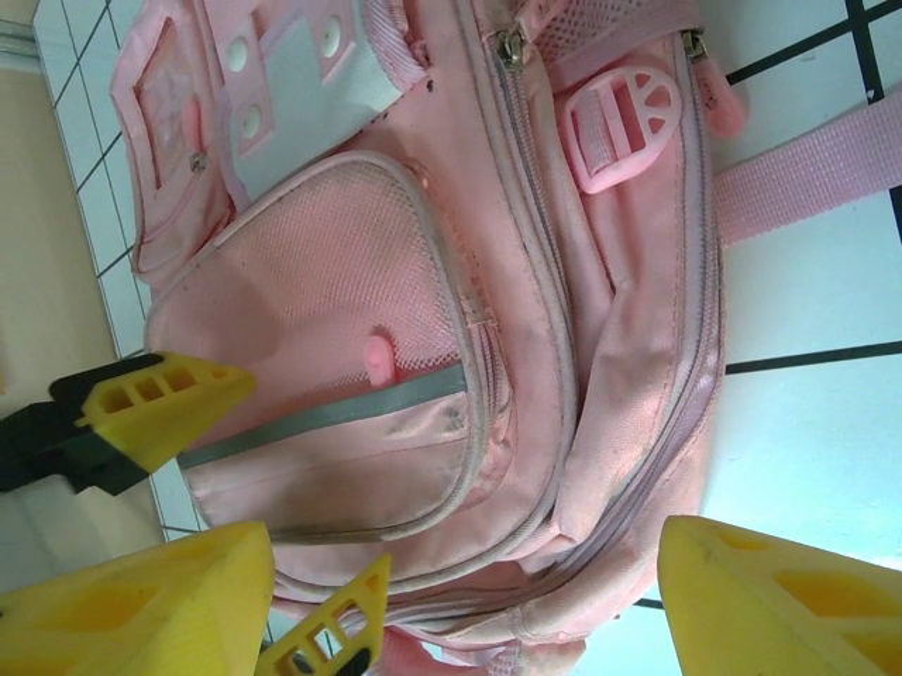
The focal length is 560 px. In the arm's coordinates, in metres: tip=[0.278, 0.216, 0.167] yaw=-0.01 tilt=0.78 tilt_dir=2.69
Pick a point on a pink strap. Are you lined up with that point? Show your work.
Pink strap: at (802, 178)
Where the gripper would land if lowered vertically: (699, 404)
Error right in the picture ≈ 0.017 m
Error up in the picture ≈ 0.071 m
Picture right, in the arm's axes = (cos(yaw), sin(yaw)) = (cos(-0.01), sin(-0.01)) = (1.000, -0.010)
Picture up, in the arm's axes = (-sin(yaw), cos(yaw)) = (0.010, 1.000)
Move = error right · picture right + error up · picture up = 0.017 · (1.000, -0.010) + 0.071 · (0.010, 1.000) = (0.018, 0.071) m
Target = tip + move = (0.278, 0.216) + (0.018, 0.071) = (0.296, 0.287) m
Length of the move = √(0.018² + 0.071²) = 0.073 m
Lined up (within 0.02 m)? 0.073 ≥ 0.02, so no
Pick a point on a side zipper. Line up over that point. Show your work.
Side zipper: at (564, 283)
Where the gripper would land if lowered vertically: (699, 404)
Error right in the picture ≈ -0.043 m
Error up in the picture ≈ 0.039 m
Picture right, in the arm's axes = (cos(yaw), sin(yaw)) = (cos(-0.01), sin(-0.01)) = (1.000, -0.010)
Picture up, in the arm's axes = (-sin(yaw), cos(yaw)) = (0.010, 1.000)
Move = error right · picture right + error up · picture up = -0.043 · (1.000, -0.010) + 0.039 · (0.010, 1.000) = (-0.043, 0.039) m
Target = tip + move = (0.278, 0.216) + (-0.043, 0.039) = (0.235, 0.255) m
Length of the move = √((-0.043)² + 0.039²) = 0.058 m
Already lined up (within 0.02 m)? 0.058 ≥ 0.02, so no
